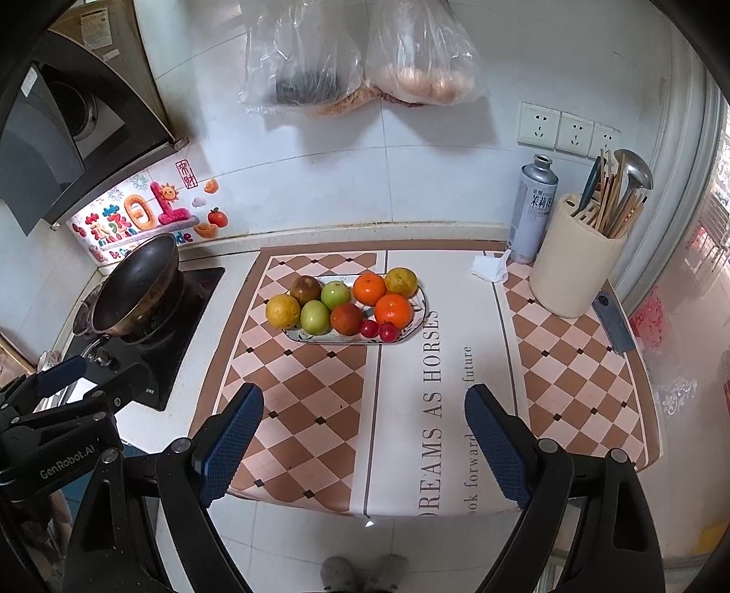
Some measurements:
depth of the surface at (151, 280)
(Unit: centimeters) 60
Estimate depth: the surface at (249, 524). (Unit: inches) 35
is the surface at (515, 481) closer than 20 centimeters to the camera yes
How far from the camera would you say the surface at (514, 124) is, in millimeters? 394
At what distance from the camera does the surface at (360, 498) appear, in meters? 0.33
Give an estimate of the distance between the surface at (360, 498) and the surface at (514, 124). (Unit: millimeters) 689
